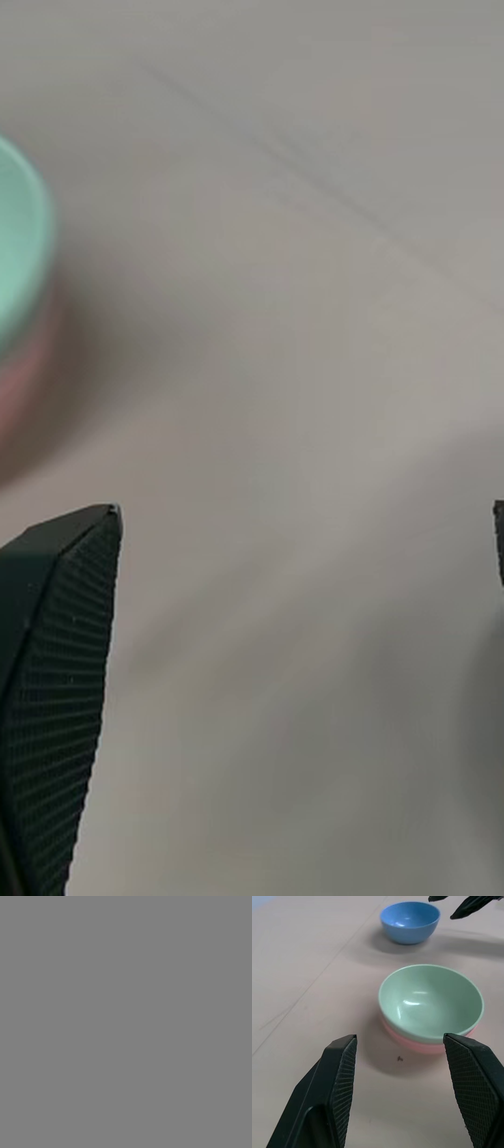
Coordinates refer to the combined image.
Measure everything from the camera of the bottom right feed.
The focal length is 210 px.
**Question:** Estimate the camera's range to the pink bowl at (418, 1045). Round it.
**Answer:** 25 cm

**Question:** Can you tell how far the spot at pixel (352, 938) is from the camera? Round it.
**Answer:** 49 cm

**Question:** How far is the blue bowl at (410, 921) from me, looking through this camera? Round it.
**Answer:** 50 cm

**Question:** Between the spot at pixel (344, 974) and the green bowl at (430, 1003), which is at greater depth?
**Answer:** the spot at pixel (344, 974)

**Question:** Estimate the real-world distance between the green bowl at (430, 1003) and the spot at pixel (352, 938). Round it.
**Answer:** 28 cm

